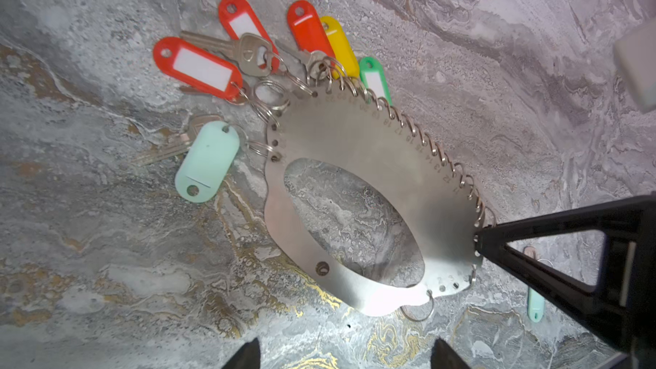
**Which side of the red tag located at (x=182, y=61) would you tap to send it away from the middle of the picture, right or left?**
right

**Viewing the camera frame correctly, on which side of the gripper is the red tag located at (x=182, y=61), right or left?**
left

